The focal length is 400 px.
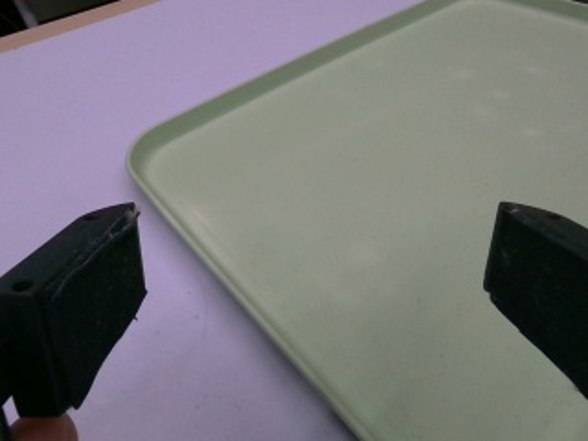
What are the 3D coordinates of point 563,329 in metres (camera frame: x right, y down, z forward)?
(0.052, 0.021, 0.078)

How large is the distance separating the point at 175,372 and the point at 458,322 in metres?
0.12

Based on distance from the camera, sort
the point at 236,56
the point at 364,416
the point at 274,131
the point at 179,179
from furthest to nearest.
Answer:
the point at 236,56 > the point at 274,131 > the point at 179,179 > the point at 364,416

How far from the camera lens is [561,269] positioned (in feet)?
0.25

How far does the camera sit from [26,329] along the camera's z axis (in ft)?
0.21

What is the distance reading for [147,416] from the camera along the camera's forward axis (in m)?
0.15

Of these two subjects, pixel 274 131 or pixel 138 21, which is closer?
pixel 274 131

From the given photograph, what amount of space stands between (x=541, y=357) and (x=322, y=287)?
9.0cm

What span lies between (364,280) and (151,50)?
0.927 ft

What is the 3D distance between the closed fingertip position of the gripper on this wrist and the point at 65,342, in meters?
0.07

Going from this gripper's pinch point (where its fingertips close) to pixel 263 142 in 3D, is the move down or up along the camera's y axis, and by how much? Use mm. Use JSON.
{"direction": "up", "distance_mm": 50}

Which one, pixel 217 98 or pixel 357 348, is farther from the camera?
pixel 217 98

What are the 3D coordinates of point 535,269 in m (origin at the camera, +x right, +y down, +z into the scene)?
(0.050, 0.010, 0.084)

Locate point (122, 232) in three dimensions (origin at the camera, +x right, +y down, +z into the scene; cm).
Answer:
(-3.7, 0.3, 8.5)

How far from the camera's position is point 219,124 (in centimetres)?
26.1

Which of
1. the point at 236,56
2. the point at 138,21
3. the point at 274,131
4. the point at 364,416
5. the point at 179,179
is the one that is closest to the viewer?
the point at 364,416

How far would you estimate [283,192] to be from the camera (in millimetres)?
218

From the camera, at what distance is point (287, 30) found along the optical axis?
1.172 feet

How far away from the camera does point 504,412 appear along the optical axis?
5.62 inches

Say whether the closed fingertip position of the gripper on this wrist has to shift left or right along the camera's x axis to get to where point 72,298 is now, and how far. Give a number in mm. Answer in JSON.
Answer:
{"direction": "left", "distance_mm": 47}

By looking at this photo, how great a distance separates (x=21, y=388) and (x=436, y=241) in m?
0.17

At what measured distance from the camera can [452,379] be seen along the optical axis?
0.494ft

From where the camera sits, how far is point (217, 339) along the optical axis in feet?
0.54

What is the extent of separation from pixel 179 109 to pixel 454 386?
23.7cm

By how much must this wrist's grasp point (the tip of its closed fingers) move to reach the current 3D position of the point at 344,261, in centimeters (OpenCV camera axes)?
(1.6, 1.7, 7.5)

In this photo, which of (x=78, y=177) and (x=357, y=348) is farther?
(x=78, y=177)

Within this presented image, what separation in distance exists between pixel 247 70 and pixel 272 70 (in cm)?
3.7
